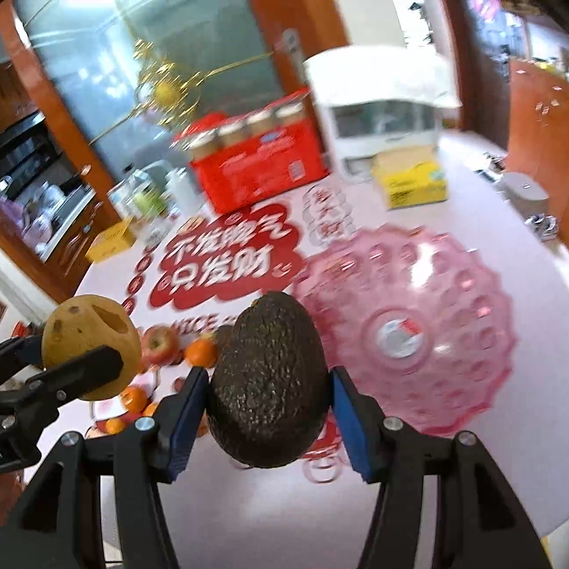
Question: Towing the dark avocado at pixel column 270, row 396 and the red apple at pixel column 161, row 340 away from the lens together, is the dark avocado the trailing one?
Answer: yes

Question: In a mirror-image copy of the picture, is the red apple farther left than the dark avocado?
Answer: no

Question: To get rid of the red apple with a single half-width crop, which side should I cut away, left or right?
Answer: left

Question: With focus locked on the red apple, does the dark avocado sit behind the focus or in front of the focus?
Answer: in front of the focus

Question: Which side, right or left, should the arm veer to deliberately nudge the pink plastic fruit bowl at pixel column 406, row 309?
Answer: right

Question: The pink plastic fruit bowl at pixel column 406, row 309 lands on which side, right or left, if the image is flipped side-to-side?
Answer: left

